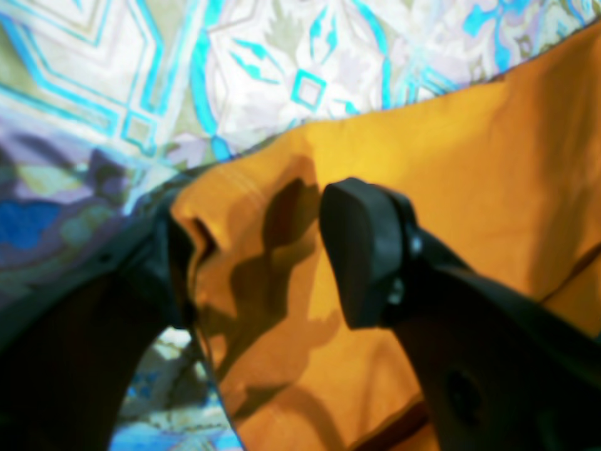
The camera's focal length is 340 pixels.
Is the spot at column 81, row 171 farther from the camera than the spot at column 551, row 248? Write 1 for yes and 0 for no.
0
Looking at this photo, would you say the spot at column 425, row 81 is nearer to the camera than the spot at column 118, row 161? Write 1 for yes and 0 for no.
0
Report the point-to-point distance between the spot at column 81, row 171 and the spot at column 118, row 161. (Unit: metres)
0.010 m
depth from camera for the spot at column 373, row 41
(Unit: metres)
0.136 m
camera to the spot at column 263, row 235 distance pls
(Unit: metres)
0.109 m
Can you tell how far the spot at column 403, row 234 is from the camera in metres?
0.082 m
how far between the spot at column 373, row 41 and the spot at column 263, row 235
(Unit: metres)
0.090 m
